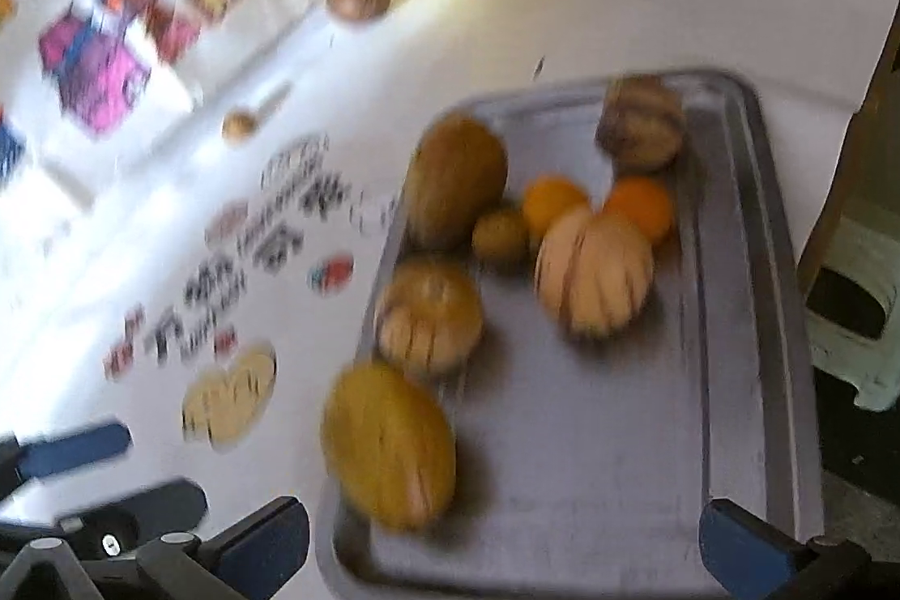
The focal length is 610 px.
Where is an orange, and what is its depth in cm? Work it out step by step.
Position in the image: (642, 202)
Opposite edges: (614, 187), (672, 225)
Size in the image = sqrt((672 - 614)^2 + (225 - 187)^2) = 69 px
Actual size ≈ 3.3 cm
Depth = focal length * actual size / size in the image = 610 * 3.3 / 69 = 29.2 cm
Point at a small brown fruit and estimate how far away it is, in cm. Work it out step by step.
Position in the image: (431, 308)
Opposite edges: (429, 257), (429, 375)
Size in the image = 375 - 257 = 118 px
Actual size ≈ 5.5 cm
Depth = focal length * actual size / size in the image = 610 * 5.5 / 118 = 28.4 cm
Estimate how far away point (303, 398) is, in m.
0.308
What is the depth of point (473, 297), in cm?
27.2
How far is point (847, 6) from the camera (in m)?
0.345
